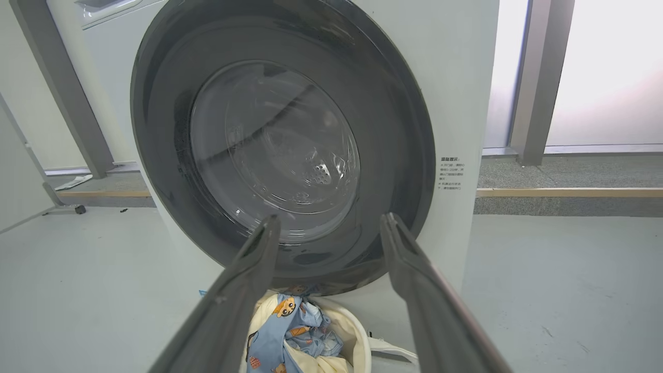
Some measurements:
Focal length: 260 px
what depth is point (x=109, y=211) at About 160.0 cm.
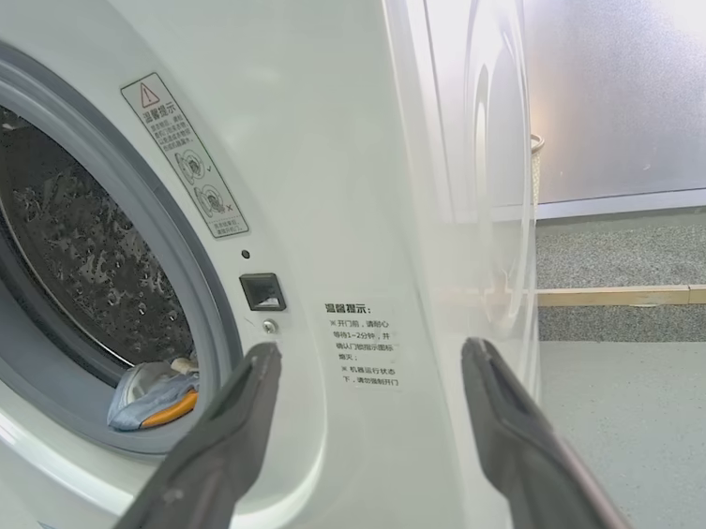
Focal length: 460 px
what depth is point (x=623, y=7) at About 94.9 cm.
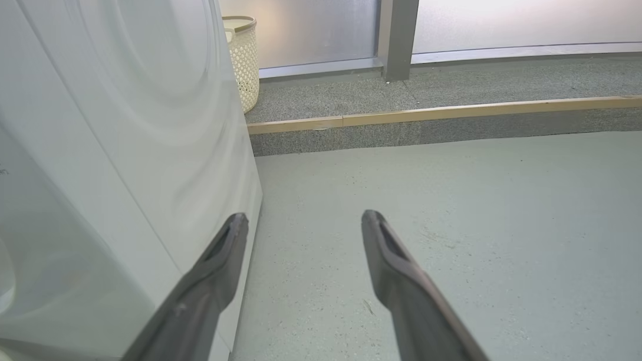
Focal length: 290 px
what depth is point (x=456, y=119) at About 93.4 cm.
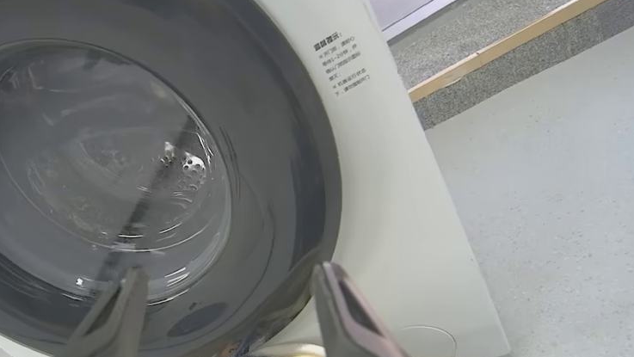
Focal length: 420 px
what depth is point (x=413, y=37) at About 132.5 cm.
